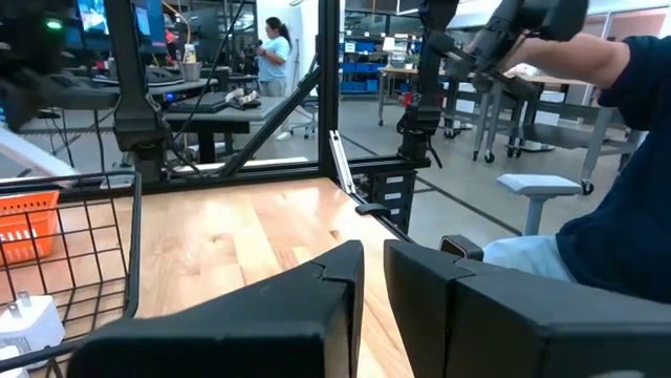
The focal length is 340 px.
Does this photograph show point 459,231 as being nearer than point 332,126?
No

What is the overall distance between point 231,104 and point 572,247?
1.148m

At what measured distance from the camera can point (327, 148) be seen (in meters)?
0.759

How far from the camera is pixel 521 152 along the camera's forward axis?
4.486 m

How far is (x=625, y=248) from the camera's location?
598 millimetres

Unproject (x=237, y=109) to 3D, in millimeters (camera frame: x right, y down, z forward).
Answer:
(-374, -306, 1255)

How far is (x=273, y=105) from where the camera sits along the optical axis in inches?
53.93

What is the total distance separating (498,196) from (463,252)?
299.3cm

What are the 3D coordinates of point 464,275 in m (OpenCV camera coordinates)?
(0.024, 0.016, 0.063)

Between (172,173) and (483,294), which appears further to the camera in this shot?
(172,173)

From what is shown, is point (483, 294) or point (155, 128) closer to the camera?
point (483, 294)

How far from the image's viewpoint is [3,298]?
0.359m

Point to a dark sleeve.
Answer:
(635, 84)

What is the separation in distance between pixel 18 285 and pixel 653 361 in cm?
53.2

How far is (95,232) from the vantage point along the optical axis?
0.497m

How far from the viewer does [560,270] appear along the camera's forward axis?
0.716m

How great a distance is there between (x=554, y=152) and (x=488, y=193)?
2.250 meters

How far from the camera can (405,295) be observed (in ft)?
0.269
